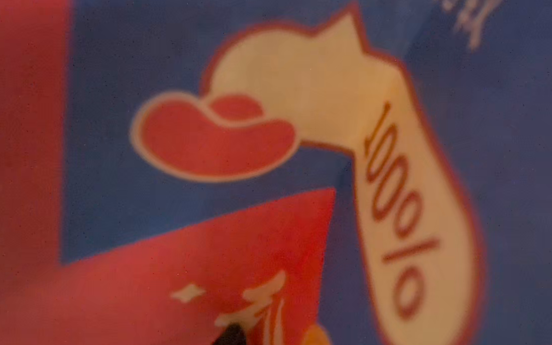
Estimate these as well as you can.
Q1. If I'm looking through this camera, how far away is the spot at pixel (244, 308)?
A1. 98 mm

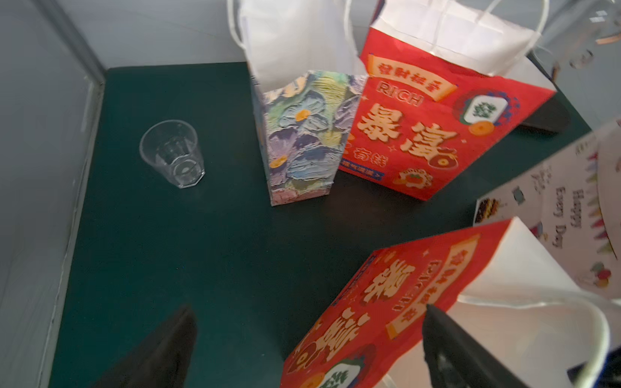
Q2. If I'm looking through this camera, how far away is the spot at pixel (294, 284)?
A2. 411 mm

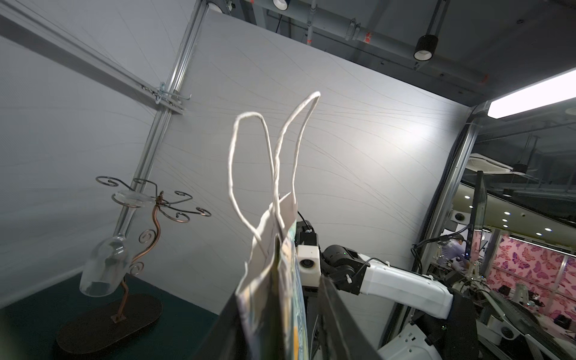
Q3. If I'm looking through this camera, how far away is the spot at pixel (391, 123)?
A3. 710 mm

